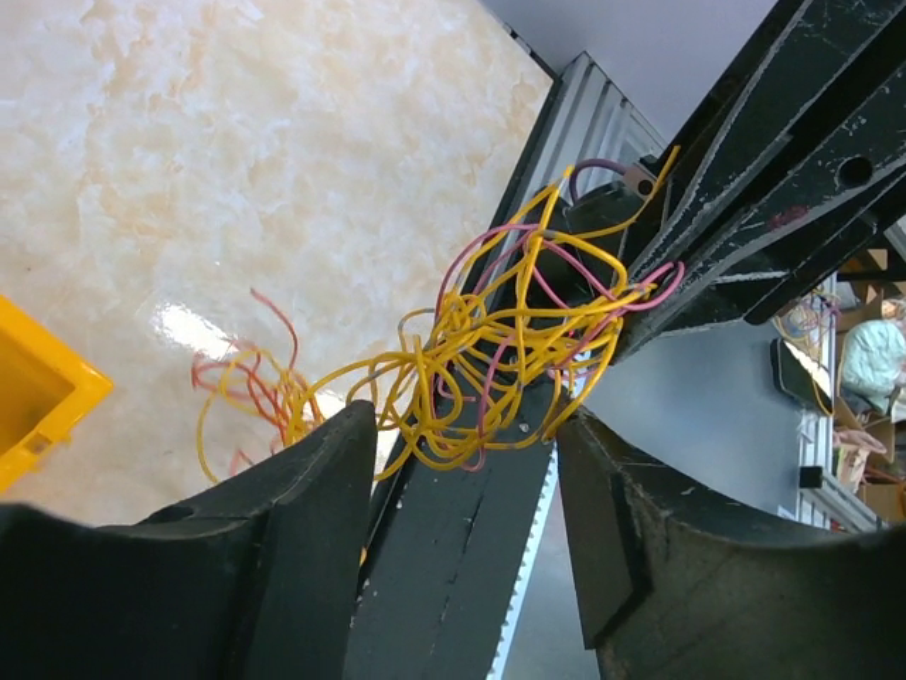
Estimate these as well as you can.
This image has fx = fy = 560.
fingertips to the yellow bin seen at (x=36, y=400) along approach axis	0.068 m
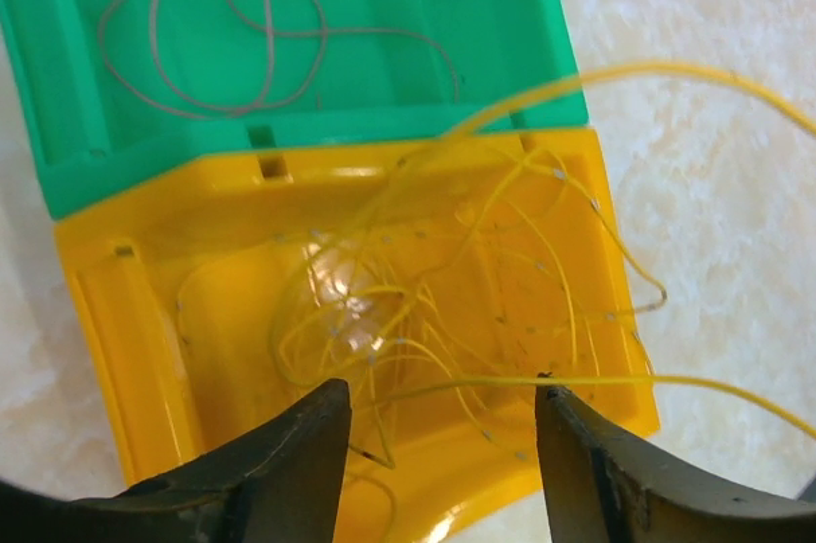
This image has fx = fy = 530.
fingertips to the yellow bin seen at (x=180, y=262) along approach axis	0.060 m
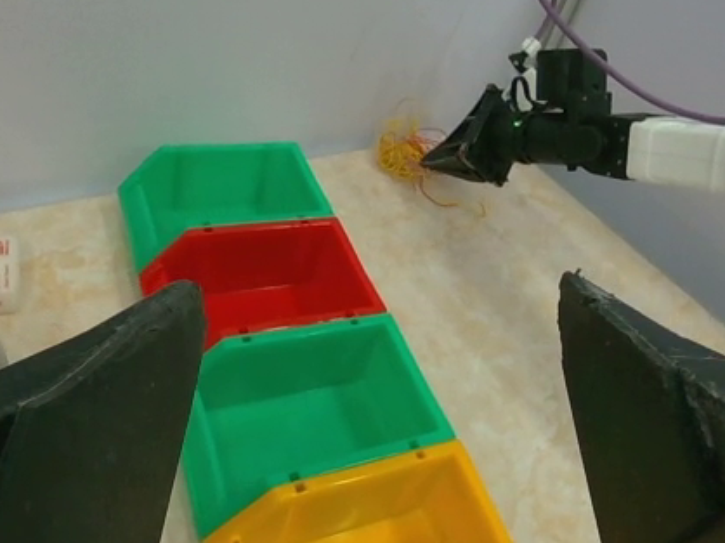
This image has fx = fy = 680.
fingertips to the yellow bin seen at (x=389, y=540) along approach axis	0.049 m
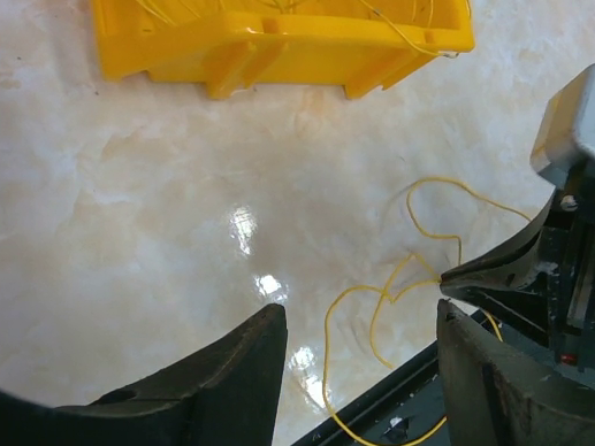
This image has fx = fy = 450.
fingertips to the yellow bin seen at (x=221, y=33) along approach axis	0.093 m
